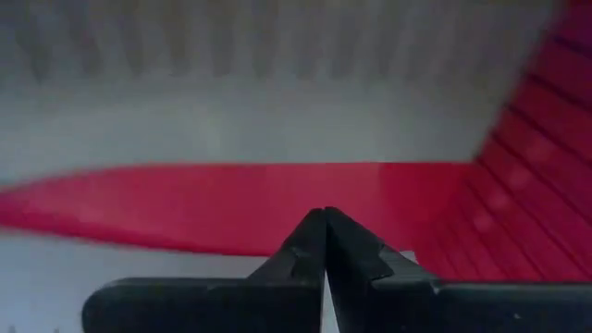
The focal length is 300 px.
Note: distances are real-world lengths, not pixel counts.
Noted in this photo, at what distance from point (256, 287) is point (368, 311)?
0.114 ft

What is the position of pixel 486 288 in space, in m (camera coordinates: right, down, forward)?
(0.022, 0.014, 0.034)

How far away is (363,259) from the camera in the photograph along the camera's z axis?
0.066 m

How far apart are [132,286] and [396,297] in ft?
0.124

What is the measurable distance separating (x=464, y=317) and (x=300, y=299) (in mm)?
20

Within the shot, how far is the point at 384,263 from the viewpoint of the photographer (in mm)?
64

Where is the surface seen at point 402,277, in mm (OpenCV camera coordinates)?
(20, 21, 58)

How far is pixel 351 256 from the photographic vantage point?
69 millimetres

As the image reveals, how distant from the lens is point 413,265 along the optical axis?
0.063 metres

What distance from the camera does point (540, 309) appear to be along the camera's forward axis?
3.5 centimetres

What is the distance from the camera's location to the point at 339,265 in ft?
0.263

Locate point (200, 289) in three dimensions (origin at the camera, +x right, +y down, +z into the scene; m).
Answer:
(-0.011, 0.014, 0.034)

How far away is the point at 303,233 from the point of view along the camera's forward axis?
0.263ft

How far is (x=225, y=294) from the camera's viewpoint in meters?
0.034

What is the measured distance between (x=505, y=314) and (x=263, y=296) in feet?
0.095

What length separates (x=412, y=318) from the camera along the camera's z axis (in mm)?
42
